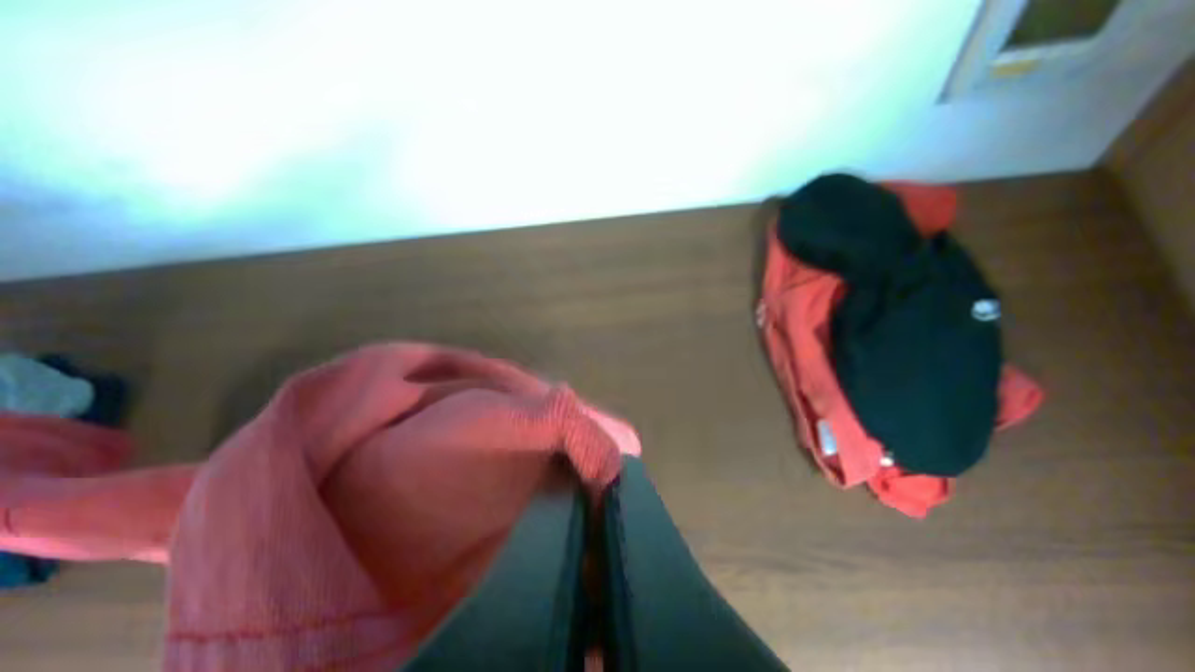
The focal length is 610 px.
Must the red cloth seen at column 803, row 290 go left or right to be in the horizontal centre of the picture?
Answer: left
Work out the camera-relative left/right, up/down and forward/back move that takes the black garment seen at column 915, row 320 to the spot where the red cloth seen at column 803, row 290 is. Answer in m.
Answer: 0.083 to the left, 0.033 up, 0.066 forward
